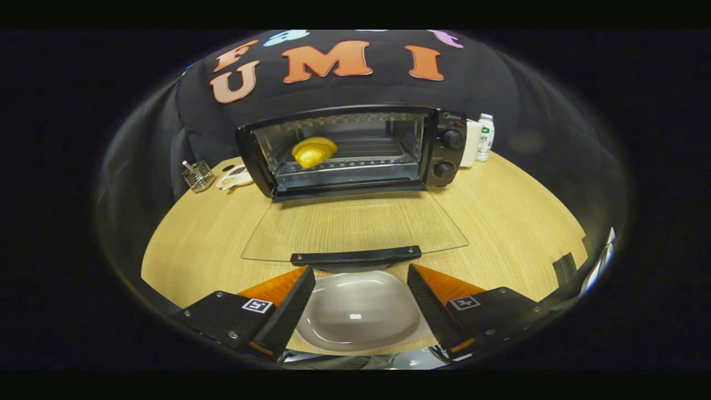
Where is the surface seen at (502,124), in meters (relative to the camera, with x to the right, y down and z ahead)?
(0.805, -0.535, 0.678)

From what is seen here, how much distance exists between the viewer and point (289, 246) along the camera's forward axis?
25.9 centimetres

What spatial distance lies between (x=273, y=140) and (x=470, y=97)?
931mm

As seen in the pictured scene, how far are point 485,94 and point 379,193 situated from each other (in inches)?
35.86

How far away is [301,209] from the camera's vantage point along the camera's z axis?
0.334m

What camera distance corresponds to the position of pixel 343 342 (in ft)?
0.449

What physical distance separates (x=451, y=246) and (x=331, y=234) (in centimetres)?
18.4

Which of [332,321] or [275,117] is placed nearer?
[332,321]

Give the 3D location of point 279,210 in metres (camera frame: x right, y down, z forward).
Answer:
(-0.160, 0.007, 0.336)

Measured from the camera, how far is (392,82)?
614 mm

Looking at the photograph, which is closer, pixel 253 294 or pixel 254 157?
pixel 253 294

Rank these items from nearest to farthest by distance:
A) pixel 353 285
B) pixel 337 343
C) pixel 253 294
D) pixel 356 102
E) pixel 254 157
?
pixel 253 294 < pixel 337 343 < pixel 353 285 < pixel 254 157 < pixel 356 102

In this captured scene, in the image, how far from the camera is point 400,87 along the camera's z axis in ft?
2.076

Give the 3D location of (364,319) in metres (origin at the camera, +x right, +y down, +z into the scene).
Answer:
(0.005, 0.138, 0.161)

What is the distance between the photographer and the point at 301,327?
0.148m

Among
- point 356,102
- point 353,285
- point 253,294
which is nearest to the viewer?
point 253,294

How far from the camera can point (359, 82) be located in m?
0.616

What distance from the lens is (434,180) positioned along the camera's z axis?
32.9cm

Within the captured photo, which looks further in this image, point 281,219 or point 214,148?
point 214,148

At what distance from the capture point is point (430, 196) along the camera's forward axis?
1.151 ft

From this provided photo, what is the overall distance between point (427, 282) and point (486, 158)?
0.594 meters

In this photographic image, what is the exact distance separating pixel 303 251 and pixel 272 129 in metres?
0.230

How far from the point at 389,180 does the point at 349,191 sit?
3.20 inches
